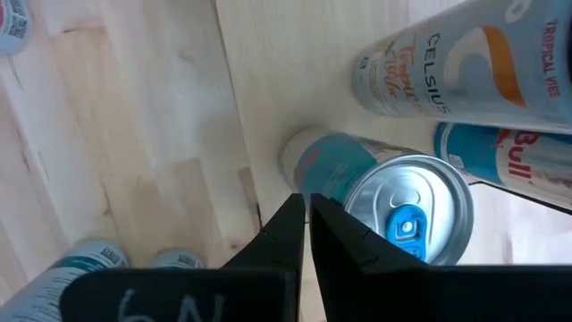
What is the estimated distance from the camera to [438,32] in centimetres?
12.5

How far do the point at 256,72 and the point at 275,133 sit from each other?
1.87 inches

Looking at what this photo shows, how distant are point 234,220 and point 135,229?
0.091 metres

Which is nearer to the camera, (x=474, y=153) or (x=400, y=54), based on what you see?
(x=400, y=54)

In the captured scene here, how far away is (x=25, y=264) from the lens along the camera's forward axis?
260 millimetres

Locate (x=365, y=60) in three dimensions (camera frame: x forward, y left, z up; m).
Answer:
(0.201, -0.056, 0.068)

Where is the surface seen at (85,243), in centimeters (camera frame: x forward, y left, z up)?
(25.7, 17.7, -7.6)

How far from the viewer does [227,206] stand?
0.274 metres

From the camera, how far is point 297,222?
0.080 meters

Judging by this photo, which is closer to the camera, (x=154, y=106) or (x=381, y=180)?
(x=381, y=180)

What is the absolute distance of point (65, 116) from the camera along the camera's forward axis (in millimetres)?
243

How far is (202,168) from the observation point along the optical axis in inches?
10.44

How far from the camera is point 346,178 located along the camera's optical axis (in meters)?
0.123

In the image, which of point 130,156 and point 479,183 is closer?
point 130,156

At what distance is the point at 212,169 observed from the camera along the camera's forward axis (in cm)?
26.7

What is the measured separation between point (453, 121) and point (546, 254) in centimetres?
32.2

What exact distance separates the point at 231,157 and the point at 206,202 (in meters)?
0.048

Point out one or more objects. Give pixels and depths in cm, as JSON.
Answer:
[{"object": "blue can", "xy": [403, 210], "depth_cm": 11.5}]
